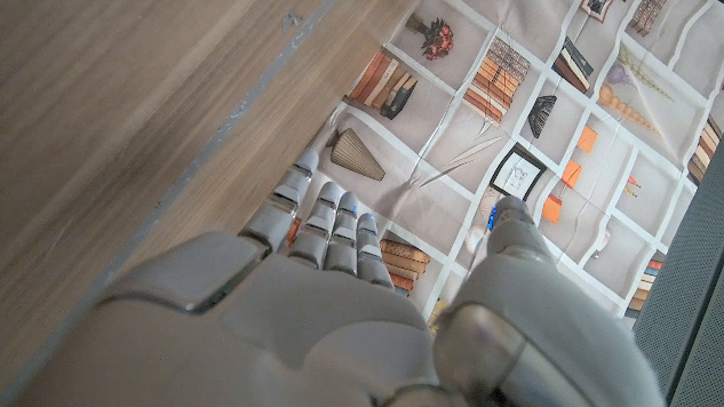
The spot at pixel x=167, y=20 sits 14.2 cm from the camera.
From the camera, the spot at pixel x=617, y=111 is more distant than the spot at pixel x=344, y=162 by 11.0 cm.
The direct distance between the spot at pixel x=167, y=20 and the spot at pixel x=617, y=111 works out to 90.2 cm.
The spot at pixel x=612, y=197 lies at roughly 61.6 cm from the camera.
The camera is separated from the spot at pixel x=533, y=50 by 62.0 cm.
The range from the camera to the spot at pixel x=615, y=166 is 62.5 cm.
